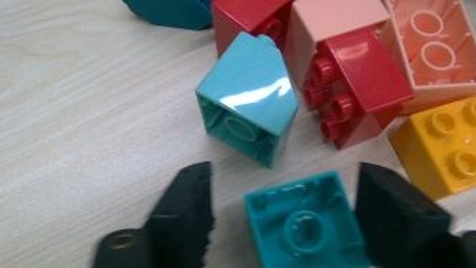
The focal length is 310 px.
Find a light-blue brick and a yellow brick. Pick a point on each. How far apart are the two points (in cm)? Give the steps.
Light-blue brick: at (248, 107), depth ~ 9.9 cm
Yellow brick: at (458, 143), depth ~ 11.1 cm
Difference across the image ~ 7.6 cm
Depth difference = 11.1 - 9.9 = 1.2 cm
Straight-line distance = sqrt(difference across the image**2 + depth difference**2) = sqrt(7.6**2 + 1.2**2) = 7.7 cm
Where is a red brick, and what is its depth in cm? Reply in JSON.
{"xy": [362, 81], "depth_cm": 10.4}
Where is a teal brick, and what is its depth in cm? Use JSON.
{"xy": [305, 231], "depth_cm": 10.5}
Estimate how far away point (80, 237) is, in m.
0.117
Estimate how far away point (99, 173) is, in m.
0.125
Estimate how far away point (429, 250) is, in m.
0.068
